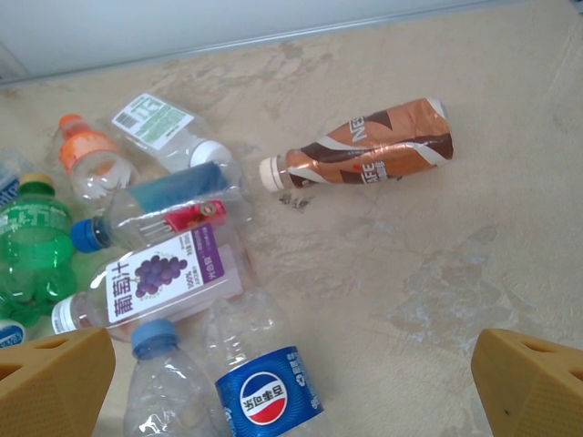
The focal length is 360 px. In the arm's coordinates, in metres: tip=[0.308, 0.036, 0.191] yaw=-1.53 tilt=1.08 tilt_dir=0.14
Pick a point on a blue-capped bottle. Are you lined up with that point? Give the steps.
Blue-capped bottle: pixel (268, 395)
Where the gripper would land if lowered vertically: (341, 415)
Error right in the picture ≈ -0.036 m
Error up in the picture ≈ 0.005 m
Picture right, in the arm's axes = (cos(yaw), sin(yaw)) = (cos(-1.53), sin(-1.53)) = (0.041, -0.999)
Picture up, in the arm's axes = (-sin(yaw), cos(yaw)) = (0.999, 0.041)
Move = error right × picture right + error up × picture up = -0.036 × (0.041, -0.999) + 0.005 × (0.999, 0.041) = (0.004, 0.036) m
Target = tip + move = (0.308, 0.036) + (0.004, 0.036) = (0.312, 0.072) m
Length of the move = √(0.004² + 0.036²) = 0.036 m
Lined up (within 0.02 m)? 0.036 ≥ 0.02, so no
